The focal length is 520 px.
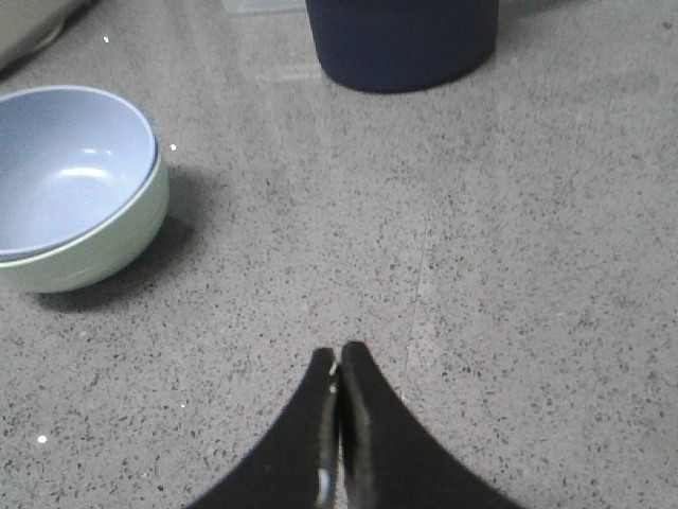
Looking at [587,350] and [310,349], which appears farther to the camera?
[310,349]

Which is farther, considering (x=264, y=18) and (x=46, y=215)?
(x=264, y=18)

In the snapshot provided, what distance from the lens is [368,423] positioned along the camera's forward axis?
8.0cm

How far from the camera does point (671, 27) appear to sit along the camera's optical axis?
1.397 ft

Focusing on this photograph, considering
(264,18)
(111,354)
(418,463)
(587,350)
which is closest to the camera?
(418,463)

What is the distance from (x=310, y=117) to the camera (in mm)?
428

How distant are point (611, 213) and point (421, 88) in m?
0.186

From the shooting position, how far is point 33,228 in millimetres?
348

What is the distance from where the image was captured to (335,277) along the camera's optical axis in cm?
30.5

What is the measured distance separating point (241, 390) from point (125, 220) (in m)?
0.116

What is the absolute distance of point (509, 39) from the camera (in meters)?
0.455

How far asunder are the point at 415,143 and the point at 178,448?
0.823ft

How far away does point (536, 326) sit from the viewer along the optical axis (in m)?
0.260

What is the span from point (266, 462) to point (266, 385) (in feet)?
0.653

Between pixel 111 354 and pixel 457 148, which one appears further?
pixel 457 148

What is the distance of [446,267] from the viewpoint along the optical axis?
29.5 centimetres

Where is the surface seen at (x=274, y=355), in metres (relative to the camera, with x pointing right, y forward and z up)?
(-0.032, 0.275, -0.060)

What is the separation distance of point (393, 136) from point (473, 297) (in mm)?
158

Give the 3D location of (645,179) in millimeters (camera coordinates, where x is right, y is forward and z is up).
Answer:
(186, 316, 37)

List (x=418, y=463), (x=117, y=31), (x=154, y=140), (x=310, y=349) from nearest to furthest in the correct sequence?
1. (x=418, y=463)
2. (x=310, y=349)
3. (x=154, y=140)
4. (x=117, y=31)

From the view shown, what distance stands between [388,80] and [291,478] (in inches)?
15.32

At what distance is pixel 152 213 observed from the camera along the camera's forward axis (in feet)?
1.034

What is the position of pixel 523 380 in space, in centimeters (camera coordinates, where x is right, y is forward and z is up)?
(8.7, 24.2, -6.3)
